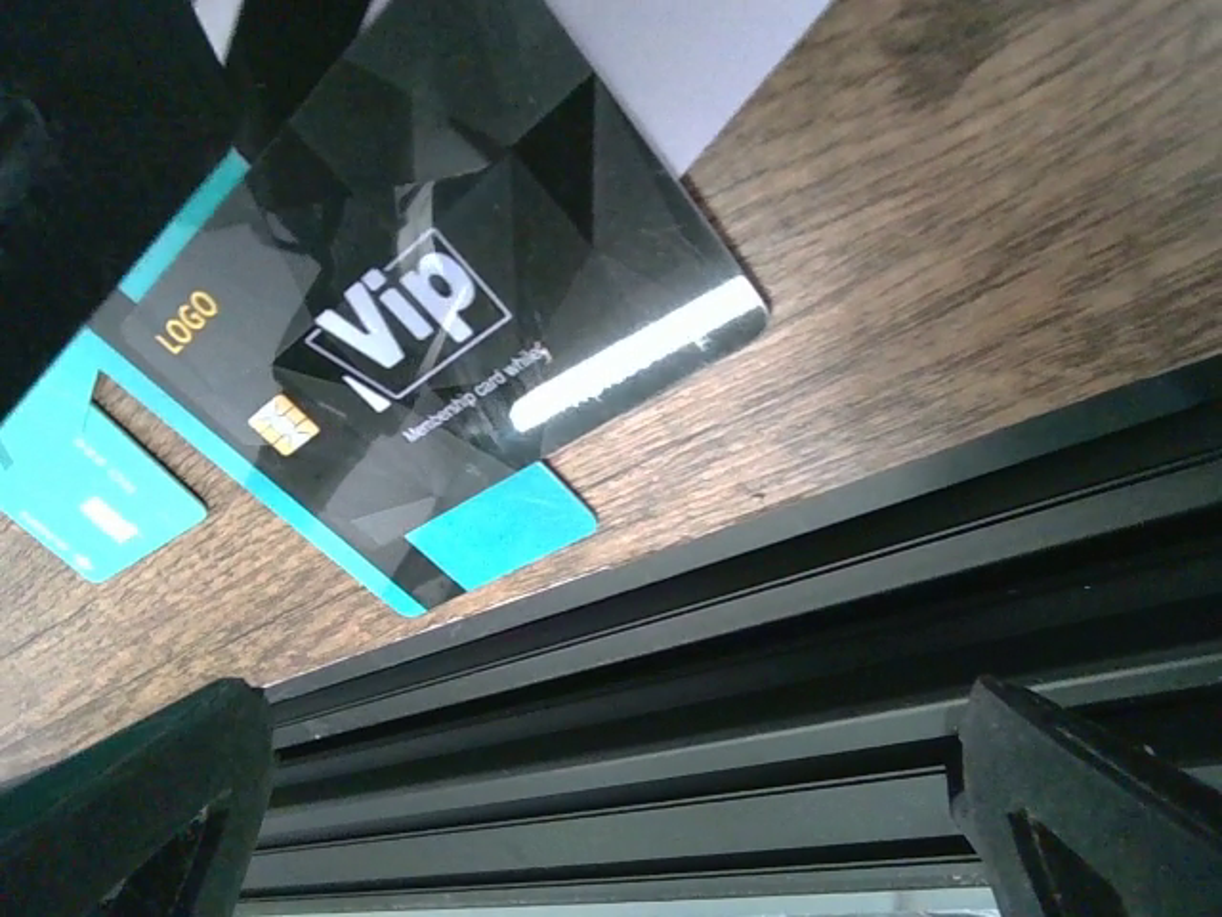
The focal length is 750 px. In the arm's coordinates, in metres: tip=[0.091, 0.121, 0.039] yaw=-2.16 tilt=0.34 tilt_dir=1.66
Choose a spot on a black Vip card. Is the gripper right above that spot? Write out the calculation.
Black Vip card: at (455, 272)
Where the gripper would land: (672, 556)
Error right in the image: about -0.030 m
Error up in the image: about 0.046 m
Image right, in the arm's axes = (cos(yaw), sin(yaw)) = (cos(-2.16), sin(-2.16)) = (-0.556, -0.831)
Image up, in the arm's axes = (-sin(yaw), cos(yaw)) = (0.831, -0.556)
Move = error right * image right + error up * image up = -0.030 * (-0.556, -0.831) + 0.046 * (0.831, -0.556) = (0.055, -0.001) m
New position = tip + move = (0.091, 0.121) + (0.055, -0.001) = (0.146, 0.120) m
Length of the move = sqrt(0.055^2 + (-0.001)^2) = 0.055 m
Lined up (within 0.02 m)? 0.055 >= 0.02, so no
